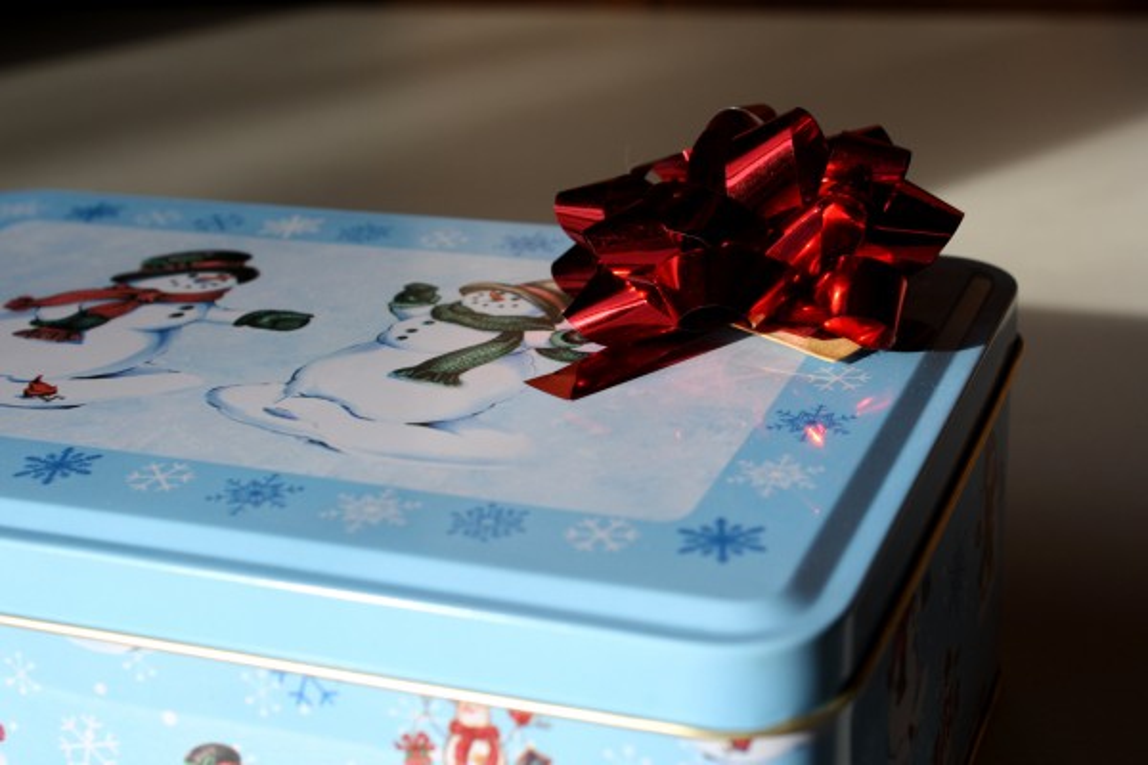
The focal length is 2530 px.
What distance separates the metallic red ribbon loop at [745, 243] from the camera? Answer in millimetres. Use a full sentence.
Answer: The depth of the metallic red ribbon loop at [745, 243] is 511 millimetres.
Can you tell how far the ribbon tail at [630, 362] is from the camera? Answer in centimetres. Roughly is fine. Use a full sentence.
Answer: Measured from the camera, the ribbon tail at [630, 362] is 50 centimetres away.
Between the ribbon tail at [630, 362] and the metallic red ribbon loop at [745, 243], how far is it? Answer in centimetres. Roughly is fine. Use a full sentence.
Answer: Measured in 3D, the distance from the metallic red ribbon loop at [745, 243] to the ribbon tail at [630, 362] is 4 centimetres.
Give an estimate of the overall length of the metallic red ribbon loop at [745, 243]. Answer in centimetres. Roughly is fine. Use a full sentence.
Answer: Taking its longest dimension, the metallic red ribbon loop at [745, 243] measures about 8 centimetres.
